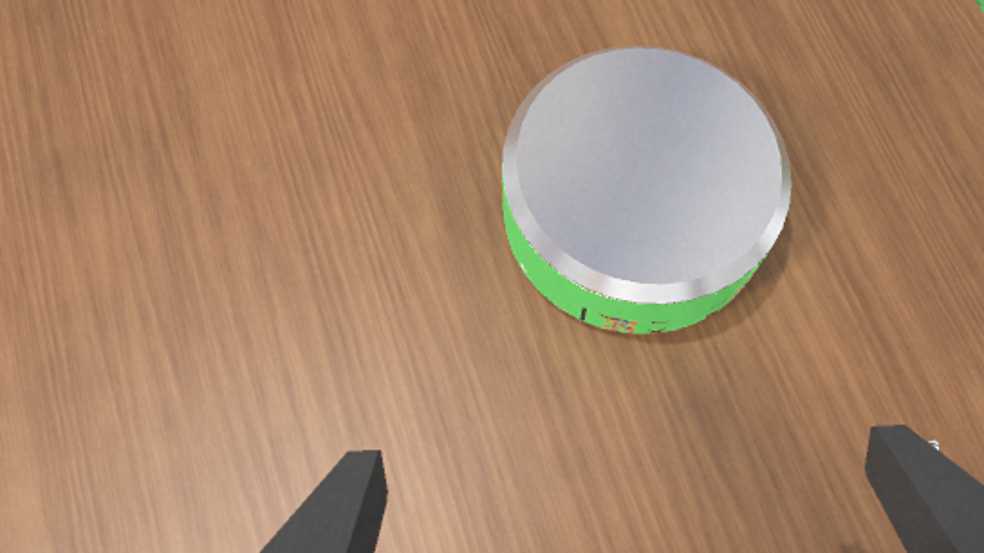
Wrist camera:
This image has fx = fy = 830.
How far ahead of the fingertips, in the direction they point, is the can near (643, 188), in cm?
11.2
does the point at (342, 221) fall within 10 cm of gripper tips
No
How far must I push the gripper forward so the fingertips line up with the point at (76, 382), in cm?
9.9
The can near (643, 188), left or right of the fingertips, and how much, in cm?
right: 1.5
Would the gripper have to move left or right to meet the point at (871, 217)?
right
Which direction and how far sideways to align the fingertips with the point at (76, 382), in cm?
left: 15.0
